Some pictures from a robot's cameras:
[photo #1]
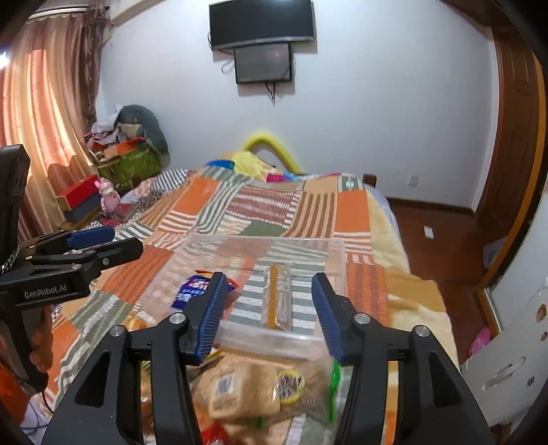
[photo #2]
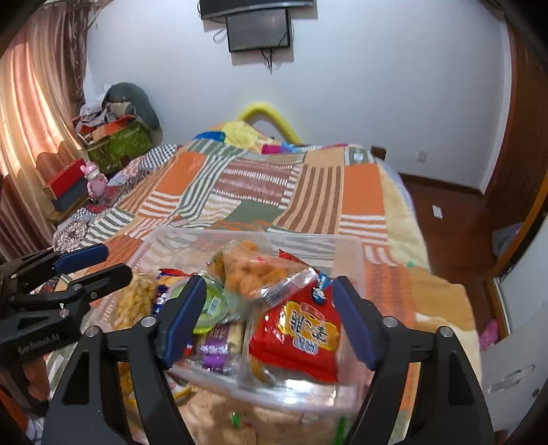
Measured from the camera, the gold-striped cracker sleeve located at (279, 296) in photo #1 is 0.3 meters away.
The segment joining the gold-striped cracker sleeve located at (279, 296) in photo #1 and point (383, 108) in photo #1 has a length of 1.5 meters.
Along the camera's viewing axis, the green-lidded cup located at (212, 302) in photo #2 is 0.2 meters out.
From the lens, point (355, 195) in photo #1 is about 0.6 meters away.
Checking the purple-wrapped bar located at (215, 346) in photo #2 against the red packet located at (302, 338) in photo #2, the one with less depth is the red packet.
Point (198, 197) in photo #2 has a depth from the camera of 0.5 meters.
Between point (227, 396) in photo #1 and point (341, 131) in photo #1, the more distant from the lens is point (341, 131) in photo #1.
